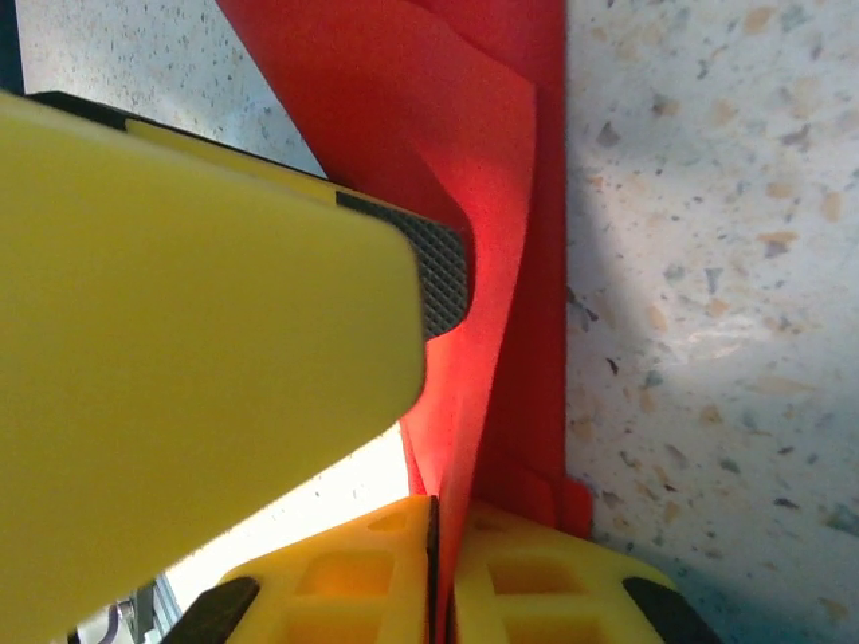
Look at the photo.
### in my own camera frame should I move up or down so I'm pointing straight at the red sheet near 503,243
up

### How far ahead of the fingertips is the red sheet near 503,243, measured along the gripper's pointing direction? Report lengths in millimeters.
approx. 5mm

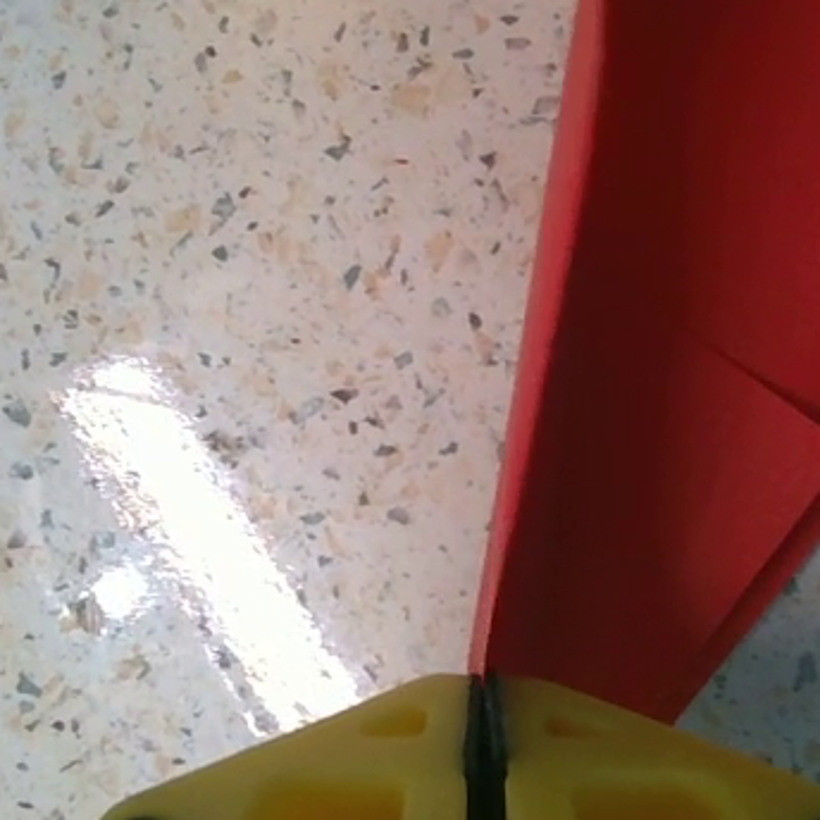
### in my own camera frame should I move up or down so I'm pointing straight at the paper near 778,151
up

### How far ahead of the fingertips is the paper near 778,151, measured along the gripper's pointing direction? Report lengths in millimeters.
approx. 39mm

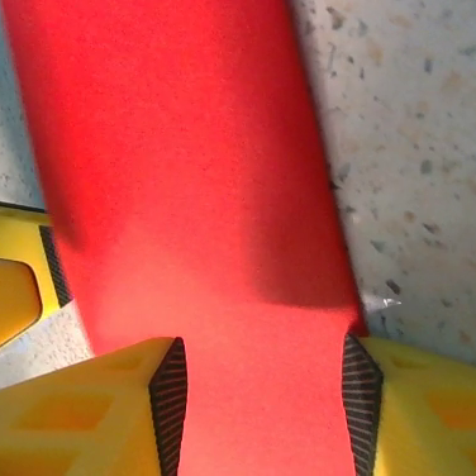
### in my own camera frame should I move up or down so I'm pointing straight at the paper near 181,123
up

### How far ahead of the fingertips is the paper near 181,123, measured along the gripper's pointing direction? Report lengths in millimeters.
approx. 33mm

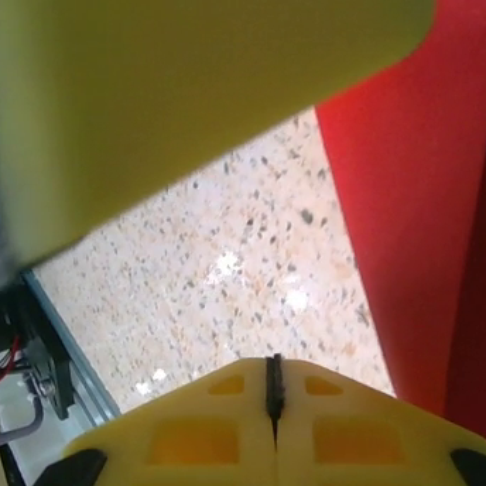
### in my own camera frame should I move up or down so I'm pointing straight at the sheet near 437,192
up

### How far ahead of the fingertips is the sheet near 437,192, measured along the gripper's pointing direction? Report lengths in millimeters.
approx. 12mm

